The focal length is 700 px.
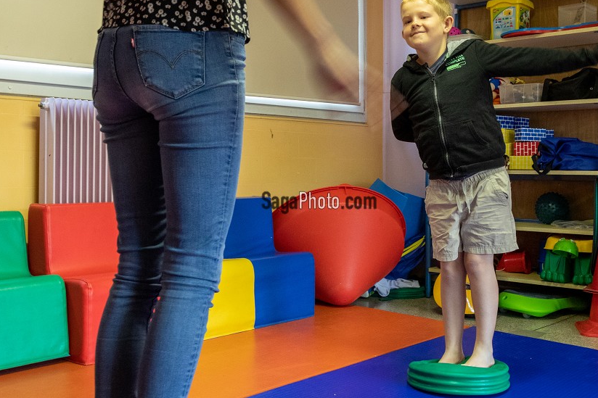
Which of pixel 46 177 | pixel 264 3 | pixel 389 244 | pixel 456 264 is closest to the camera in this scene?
pixel 264 3

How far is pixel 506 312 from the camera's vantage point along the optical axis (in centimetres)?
366

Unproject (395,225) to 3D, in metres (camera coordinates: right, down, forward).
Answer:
(0.52, 0.14, 3.73)

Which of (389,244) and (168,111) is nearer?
(168,111)

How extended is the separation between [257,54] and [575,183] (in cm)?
197

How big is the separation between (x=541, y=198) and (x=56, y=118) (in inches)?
102

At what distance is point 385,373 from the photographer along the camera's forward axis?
7.74 ft

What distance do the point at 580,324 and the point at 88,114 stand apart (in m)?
2.46

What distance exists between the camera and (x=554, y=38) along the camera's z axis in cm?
371

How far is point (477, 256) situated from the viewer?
88.2 inches

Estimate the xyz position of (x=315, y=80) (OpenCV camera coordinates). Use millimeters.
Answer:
(25, -177, 1038)

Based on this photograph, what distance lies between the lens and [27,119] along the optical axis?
118 inches

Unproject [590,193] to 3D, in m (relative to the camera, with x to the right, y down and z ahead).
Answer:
(1.65, -0.03, 3.91)

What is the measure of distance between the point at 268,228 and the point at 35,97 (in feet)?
4.23

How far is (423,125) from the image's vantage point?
2361 millimetres

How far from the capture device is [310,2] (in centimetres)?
101

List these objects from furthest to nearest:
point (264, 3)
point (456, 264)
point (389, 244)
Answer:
point (389, 244) → point (456, 264) → point (264, 3)

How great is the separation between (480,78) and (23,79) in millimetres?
1900

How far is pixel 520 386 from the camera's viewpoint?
2191 millimetres

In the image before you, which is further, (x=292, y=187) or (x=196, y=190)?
(x=292, y=187)

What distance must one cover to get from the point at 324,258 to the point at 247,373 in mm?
1286

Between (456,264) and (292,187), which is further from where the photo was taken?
(292,187)

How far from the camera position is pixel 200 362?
2520mm
